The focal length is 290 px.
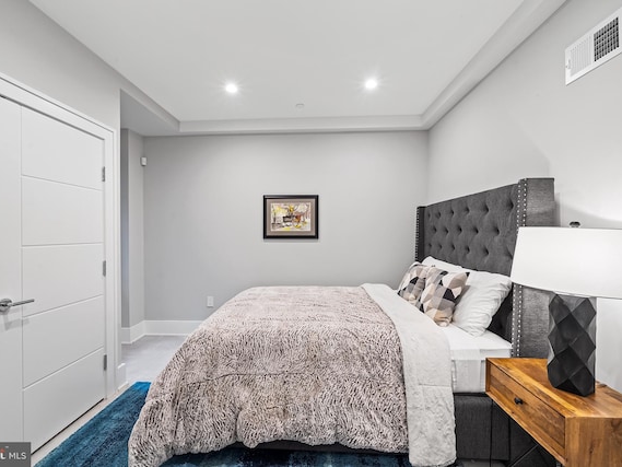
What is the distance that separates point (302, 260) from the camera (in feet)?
11.9

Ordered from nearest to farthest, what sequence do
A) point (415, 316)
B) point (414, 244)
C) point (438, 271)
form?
point (415, 316), point (438, 271), point (414, 244)

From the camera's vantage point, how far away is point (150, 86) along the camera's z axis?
2.62 meters

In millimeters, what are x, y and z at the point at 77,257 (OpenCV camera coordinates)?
(-1651, 170, 2010)

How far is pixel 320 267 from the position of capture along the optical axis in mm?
3609

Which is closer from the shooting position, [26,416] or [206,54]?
[26,416]

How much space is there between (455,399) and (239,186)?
3018 millimetres

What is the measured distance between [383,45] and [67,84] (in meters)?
2.18

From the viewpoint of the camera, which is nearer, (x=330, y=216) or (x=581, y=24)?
(x=581, y=24)

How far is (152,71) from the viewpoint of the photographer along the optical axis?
7.77 ft

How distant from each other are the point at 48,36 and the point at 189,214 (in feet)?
6.95

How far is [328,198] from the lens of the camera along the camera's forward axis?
11.8 feet

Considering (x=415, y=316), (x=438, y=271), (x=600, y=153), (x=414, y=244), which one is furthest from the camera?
(x=414, y=244)

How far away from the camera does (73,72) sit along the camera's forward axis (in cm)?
197

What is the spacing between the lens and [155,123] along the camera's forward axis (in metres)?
3.17

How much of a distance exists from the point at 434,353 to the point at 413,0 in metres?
1.98

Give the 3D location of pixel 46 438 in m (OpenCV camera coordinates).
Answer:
(-1.63, 1.25, 1.75)

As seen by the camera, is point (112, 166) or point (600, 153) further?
point (112, 166)

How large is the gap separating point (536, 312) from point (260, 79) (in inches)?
101

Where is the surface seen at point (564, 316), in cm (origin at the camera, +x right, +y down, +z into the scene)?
(100, 33, 117)

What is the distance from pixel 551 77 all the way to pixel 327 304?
2008 millimetres

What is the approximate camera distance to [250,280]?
3.63 m

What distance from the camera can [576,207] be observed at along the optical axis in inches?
59.7
